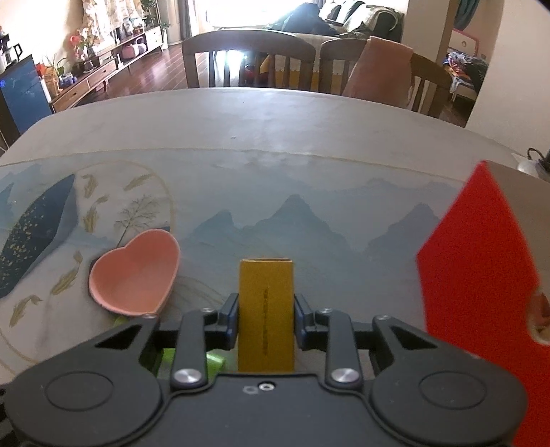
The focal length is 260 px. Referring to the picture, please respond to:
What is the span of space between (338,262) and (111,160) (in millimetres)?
287

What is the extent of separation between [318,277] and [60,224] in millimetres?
267

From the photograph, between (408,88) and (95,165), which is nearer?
(95,165)

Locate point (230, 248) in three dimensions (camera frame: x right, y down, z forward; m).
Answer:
(-0.035, 0.020, 0.207)

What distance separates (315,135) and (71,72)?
3.056 meters

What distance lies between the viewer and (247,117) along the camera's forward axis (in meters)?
0.336

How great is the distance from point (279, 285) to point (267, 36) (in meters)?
0.798

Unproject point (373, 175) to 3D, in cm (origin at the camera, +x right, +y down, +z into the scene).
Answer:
(10.5, -5.2, 26.9)

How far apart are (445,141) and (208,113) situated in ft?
1.158

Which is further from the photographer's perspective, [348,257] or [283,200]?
[283,200]

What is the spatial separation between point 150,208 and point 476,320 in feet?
0.883

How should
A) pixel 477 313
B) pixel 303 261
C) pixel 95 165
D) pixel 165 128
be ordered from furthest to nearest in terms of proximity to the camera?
pixel 165 128 > pixel 95 165 > pixel 303 261 > pixel 477 313

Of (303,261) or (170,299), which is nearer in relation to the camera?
(170,299)

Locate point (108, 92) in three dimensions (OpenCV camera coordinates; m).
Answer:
(-1.856, -1.521, 2.334)

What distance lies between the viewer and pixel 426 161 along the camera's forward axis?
0.295 m

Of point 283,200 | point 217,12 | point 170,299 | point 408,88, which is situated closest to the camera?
point 170,299

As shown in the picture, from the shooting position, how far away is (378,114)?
1.195 ft

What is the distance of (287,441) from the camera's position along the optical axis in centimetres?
3.7

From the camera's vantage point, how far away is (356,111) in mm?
361

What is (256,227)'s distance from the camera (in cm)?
22.1

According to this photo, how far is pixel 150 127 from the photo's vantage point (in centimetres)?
32.7

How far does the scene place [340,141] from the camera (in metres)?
0.306

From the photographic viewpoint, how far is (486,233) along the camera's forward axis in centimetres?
11.6
